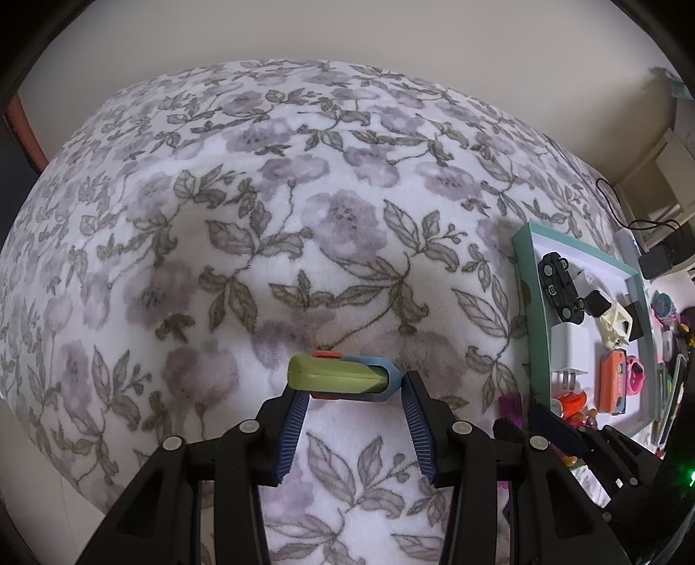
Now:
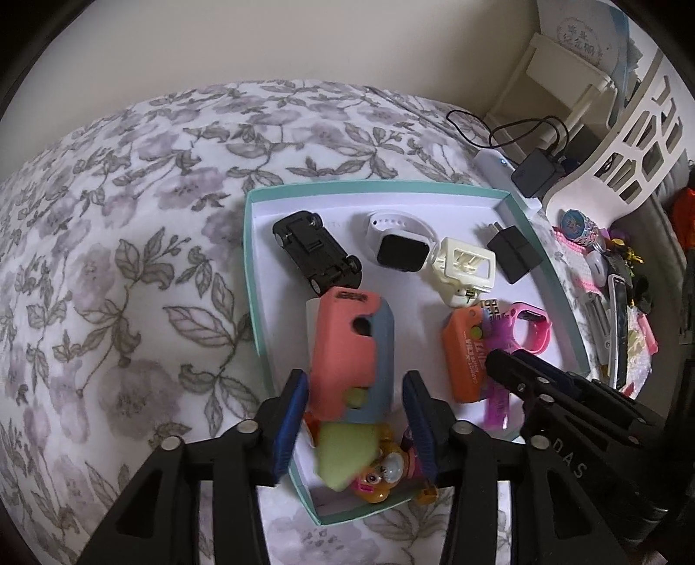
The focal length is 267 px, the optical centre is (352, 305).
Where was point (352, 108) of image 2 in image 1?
[544, 157]
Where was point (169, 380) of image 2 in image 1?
[456, 356]
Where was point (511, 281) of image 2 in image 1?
[629, 340]
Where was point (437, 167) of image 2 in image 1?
[598, 235]
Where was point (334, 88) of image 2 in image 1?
[525, 128]
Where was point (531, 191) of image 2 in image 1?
[649, 275]
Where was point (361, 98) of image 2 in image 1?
[546, 148]
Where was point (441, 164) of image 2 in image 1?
[600, 233]
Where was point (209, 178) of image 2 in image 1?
[467, 182]
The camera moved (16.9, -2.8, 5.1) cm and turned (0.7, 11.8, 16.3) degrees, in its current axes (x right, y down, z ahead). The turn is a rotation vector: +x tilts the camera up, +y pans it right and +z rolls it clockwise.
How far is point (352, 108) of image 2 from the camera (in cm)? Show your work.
Same point in image 1: (544, 157)
Lens distortion: too large to triangulate
Estimated depth: about 30.6 cm
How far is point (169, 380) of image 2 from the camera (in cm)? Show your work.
Same point in image 1: (456, 356)
Lens distortion: too large to triangulate
Estimated depth: about 14.4 cm
